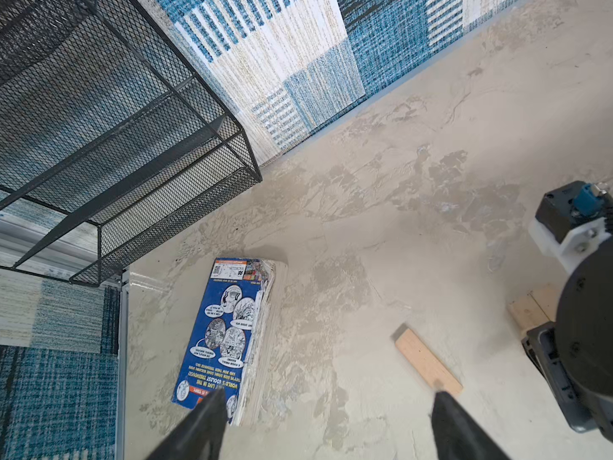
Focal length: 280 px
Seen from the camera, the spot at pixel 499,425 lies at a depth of 10.7 in.
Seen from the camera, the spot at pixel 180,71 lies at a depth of 15.6 in.
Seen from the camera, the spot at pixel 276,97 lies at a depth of 19.3 in.
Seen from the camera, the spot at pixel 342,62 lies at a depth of 18.8 in.
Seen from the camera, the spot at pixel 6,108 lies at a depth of 15.3 in.
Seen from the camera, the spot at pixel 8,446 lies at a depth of 16.3 in.
